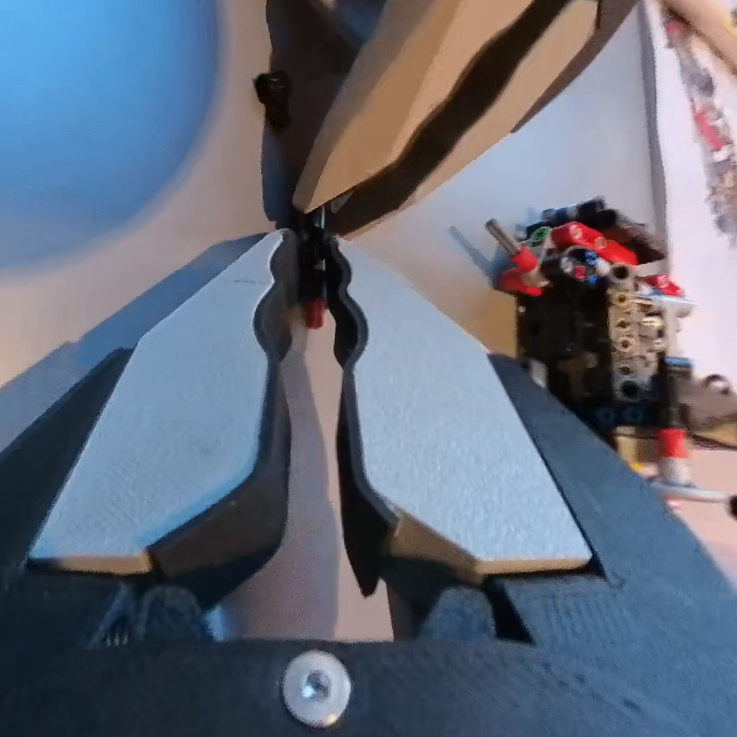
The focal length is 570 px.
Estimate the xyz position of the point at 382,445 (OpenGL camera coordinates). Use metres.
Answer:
(0.001, -0.010, -0.081)

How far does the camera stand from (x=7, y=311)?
0.360ft

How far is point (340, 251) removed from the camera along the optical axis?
12.4 cm

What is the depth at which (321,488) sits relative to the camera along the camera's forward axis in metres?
0.157

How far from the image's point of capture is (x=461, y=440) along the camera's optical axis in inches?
3.26

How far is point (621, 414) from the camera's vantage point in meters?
0.190

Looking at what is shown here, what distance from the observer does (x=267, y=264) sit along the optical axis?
11.6 centimetres

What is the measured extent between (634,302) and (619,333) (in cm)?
1.3

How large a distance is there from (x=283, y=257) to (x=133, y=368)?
46mm

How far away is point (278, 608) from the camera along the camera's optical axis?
146 millimetres

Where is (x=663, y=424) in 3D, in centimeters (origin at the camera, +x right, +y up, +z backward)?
(8.5, -1.4, -17.9)

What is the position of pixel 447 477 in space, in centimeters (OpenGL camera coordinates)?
(1.0, -1.3, -7.8)

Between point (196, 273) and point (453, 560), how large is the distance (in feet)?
0.322

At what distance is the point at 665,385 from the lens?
0.591ft

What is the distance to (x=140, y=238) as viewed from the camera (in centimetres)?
12.9
